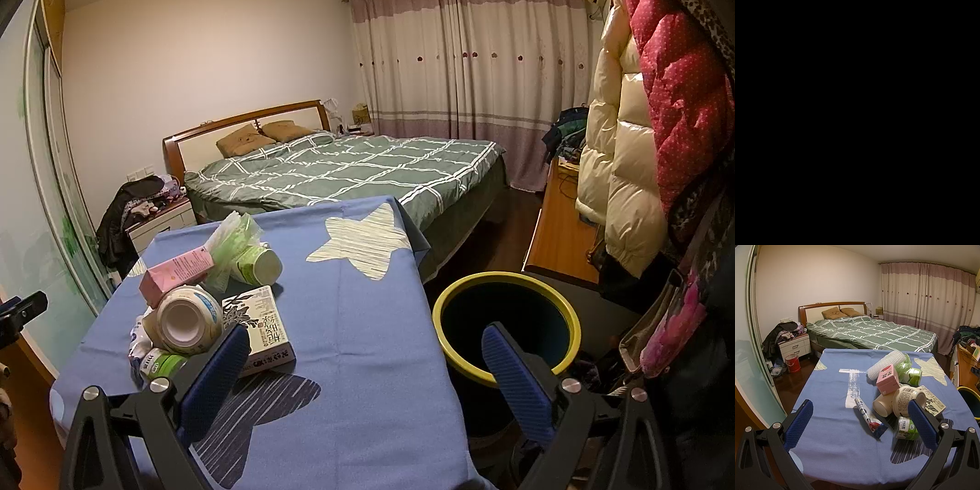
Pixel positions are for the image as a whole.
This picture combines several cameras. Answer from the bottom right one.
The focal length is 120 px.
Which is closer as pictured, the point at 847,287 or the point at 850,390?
the point at 850,390

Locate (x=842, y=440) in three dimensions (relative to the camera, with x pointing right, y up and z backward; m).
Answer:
(-0.034, -0.168, -0.230)

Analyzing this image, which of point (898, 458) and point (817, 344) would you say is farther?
point (817, 344)

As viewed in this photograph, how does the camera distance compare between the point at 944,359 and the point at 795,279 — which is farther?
the point at 944,359

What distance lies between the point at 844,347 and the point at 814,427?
117.9cm

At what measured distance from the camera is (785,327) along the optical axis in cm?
161.4

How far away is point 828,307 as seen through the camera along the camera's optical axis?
2.293m

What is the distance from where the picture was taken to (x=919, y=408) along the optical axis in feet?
0.289

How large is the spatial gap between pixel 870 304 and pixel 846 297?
0.880 m

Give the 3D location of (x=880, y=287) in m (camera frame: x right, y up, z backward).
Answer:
(0.743, 2.631, -3.096)

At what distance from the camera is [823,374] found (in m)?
0.451

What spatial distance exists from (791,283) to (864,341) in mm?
1953

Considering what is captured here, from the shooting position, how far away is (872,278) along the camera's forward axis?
2.803m

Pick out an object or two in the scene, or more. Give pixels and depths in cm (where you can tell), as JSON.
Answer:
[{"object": "green-labelled cup", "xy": [913, 375], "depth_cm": 36.1}, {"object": "white printed tub", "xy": [908, 399]}, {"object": "paper cup", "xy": [883, 406], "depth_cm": 26.3}, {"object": "bed", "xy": [868, 335], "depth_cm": 150.9}, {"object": "toothpaste tube", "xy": [868, 417], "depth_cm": 26.1}, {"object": "small green-labelled can", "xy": [905, 429], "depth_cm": 20.6}]

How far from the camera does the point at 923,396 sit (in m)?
0.243

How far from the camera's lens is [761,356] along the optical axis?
3.782ft

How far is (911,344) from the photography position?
1.258 meters

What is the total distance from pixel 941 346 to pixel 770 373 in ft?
12.637
